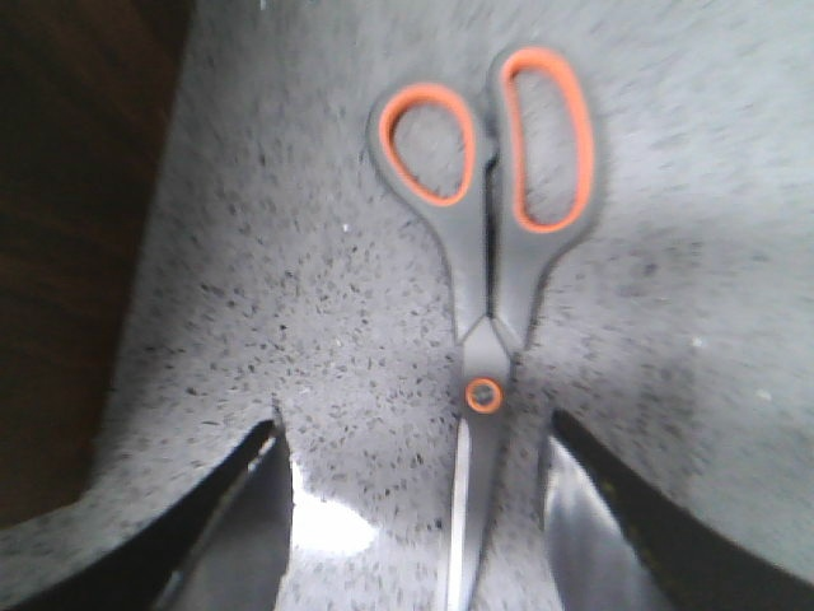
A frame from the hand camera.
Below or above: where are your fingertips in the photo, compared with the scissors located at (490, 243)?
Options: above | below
below
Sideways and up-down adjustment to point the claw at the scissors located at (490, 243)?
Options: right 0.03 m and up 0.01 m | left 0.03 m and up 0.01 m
right 0.03 m and up 0.01 m
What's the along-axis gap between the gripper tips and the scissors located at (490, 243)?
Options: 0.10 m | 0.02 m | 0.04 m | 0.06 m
0.10 m
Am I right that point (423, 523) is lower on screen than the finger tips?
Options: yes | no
yes
